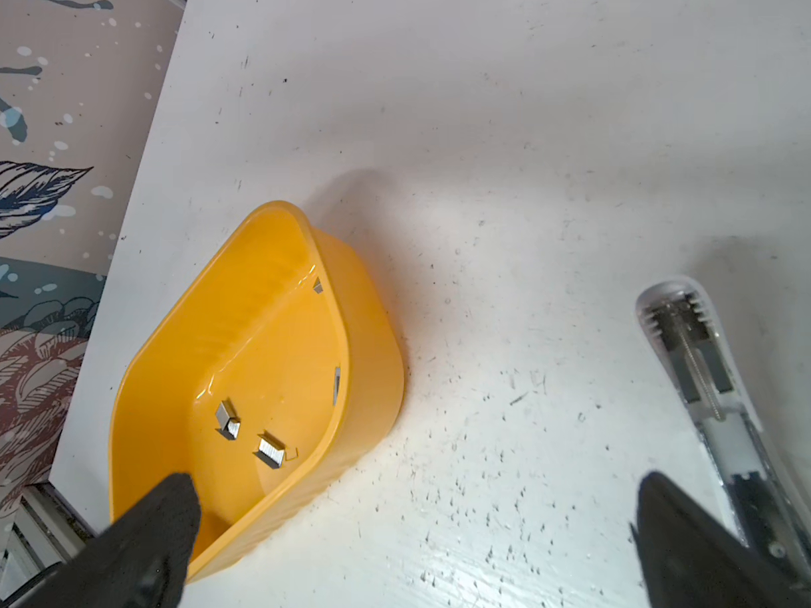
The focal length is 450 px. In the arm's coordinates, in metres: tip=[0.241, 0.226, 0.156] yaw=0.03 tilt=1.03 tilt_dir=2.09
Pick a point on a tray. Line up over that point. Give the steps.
Tray: pixel (373, 373)
Where the gripper would land: (609, 461)
Offset right in the picture ≈ -0.099 m
Offset up in the picture ≈ 0.039 m
Picture right, in the arm's axes = (cos(yaw), sin(yaw)) = (cos(0.03), sin(0.03)) = (1.000, 0.030)
Picture up, in the arm's axes = (-sin(yaw), cos(yaw)) = (-0.030, 1.000)
Move = offset right × picture right + offset up × picture up = -0.099 × (1.000, 0.030) + 0.039 × (-0.030, 1.000) = (-0.100, 0.036) m
Target = tip + move = (0.241, 0.226) + (-0.100, 0.036) = (0.141, 0.262) m
Length of the move = √((-0.100)² + 0.036²) = 0.106 m
Lined up to begin with (within 0.02 m)? 0.106 ≥ 0.02, so no
